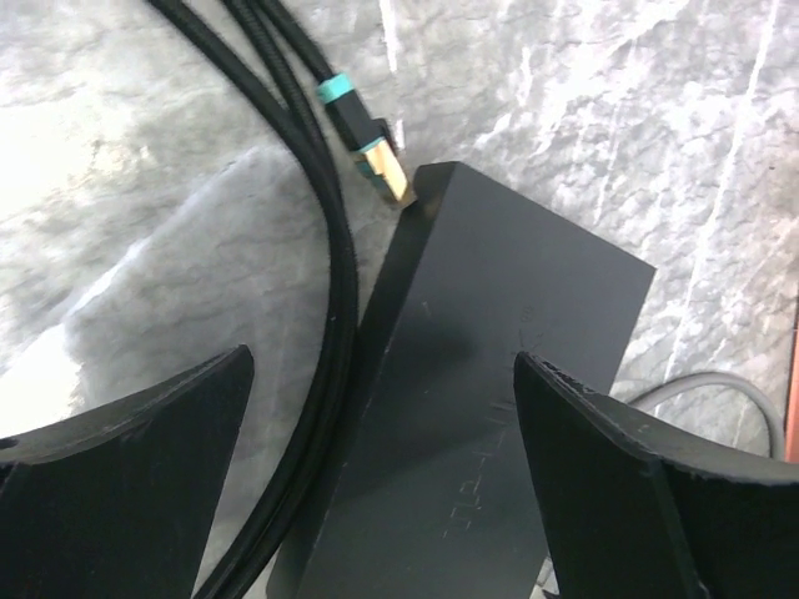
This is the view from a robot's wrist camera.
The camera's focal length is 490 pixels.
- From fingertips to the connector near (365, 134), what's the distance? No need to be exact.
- Distance is 68 mm.
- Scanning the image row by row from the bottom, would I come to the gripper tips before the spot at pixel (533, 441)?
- No.
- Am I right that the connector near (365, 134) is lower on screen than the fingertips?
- No.
